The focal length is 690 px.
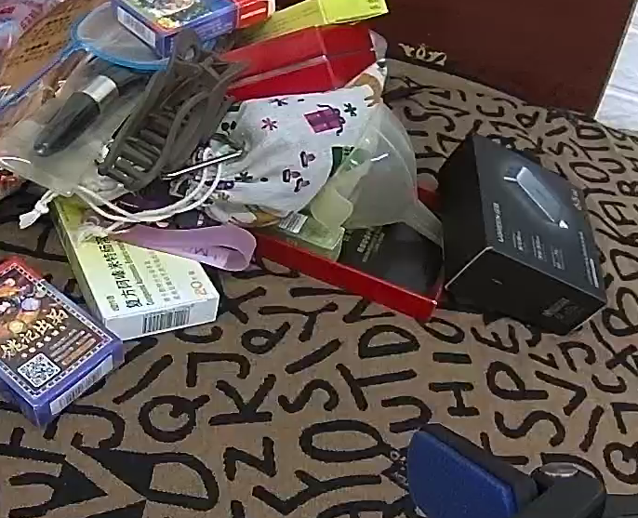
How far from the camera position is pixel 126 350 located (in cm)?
36.0

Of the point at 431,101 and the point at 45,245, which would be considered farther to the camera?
the point at 431,101

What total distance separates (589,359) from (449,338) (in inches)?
4.08

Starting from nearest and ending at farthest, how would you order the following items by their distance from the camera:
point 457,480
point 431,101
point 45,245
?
point 457,480
point 45,245
point 431,101

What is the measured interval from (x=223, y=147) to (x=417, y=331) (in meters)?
0.154

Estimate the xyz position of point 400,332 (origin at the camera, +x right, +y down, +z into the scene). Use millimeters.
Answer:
(48, 42, 402)

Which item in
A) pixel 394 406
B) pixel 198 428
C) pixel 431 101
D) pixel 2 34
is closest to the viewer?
pixel 198 428

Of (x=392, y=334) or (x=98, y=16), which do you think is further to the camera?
(x=98, y=16)

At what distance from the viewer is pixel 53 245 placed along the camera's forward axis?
407 mm

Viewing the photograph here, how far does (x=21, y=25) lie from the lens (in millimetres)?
515

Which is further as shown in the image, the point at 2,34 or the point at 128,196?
the point at 2,34

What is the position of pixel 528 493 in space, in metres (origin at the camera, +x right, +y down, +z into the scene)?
(0.032, 0.034, 0.095)

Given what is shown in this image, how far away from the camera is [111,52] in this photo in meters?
0.412

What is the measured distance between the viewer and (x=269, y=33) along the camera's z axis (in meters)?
0.469

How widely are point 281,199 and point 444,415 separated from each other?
14.8 cm

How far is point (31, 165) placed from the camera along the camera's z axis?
1.162 ft

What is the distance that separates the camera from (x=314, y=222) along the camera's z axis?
42.7 centimetres

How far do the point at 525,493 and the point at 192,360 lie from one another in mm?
287

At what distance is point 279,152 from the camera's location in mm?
372

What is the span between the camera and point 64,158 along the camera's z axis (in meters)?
0.363

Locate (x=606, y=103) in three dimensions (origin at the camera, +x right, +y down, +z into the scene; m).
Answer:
(0.329, -0.171, 0.723)

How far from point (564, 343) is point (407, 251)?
12.2cm

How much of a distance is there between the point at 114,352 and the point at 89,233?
3.20 inches
